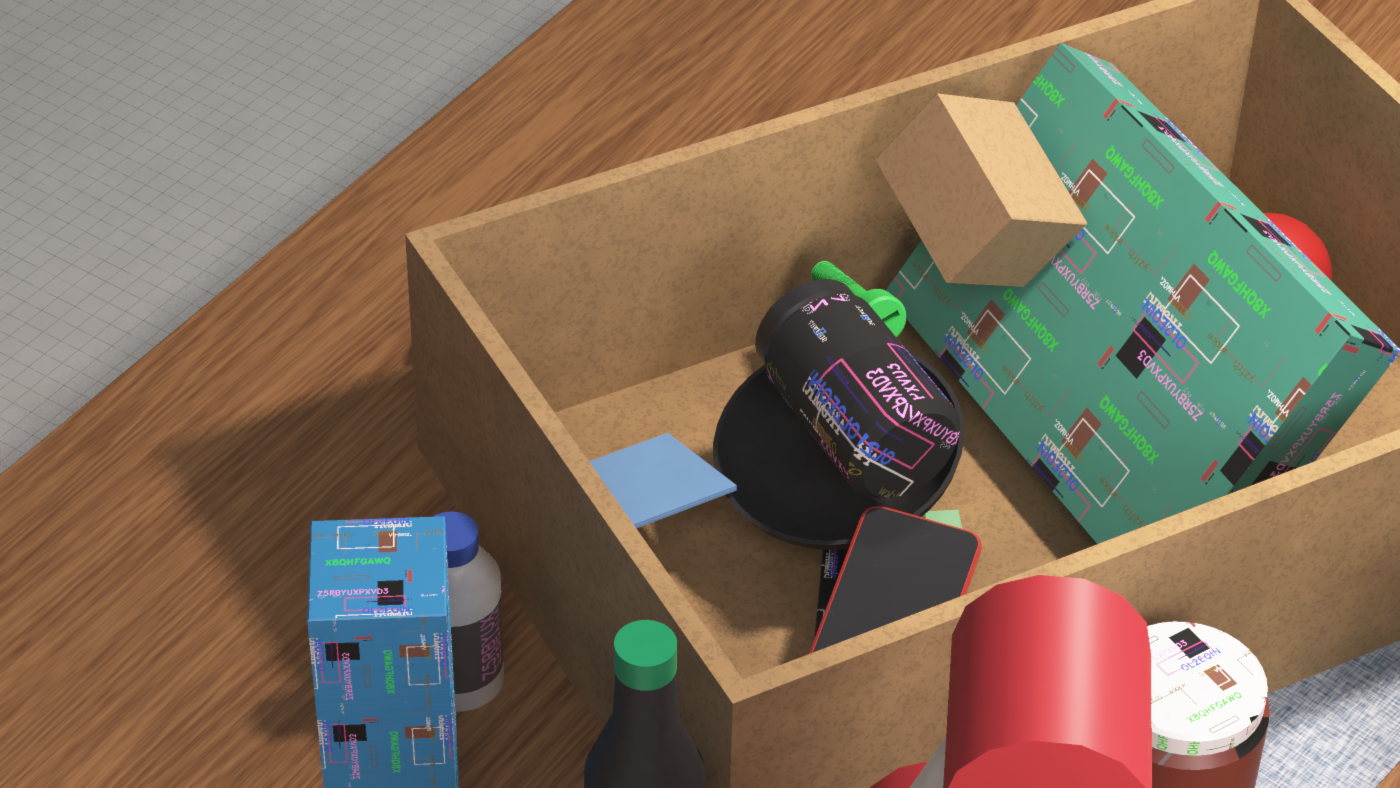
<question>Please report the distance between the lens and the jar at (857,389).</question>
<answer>About 1.76 meters from the camera.</answer>
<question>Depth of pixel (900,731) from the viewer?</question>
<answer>Its depth is about 1.64 meters.</answer>
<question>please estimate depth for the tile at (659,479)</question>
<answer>Roughly 1.82 meters.</answer>
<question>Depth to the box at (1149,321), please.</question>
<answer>Somewhere near 1.84 meters.</answer>
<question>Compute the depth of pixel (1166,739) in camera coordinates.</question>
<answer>Pixel (1166,739) sits about 1.60 meters away.</answer>
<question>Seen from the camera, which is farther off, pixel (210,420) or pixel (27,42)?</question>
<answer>Probably pixel (27,42).</answer>
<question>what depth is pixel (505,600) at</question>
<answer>It's about 1.84 meters away.</answer>
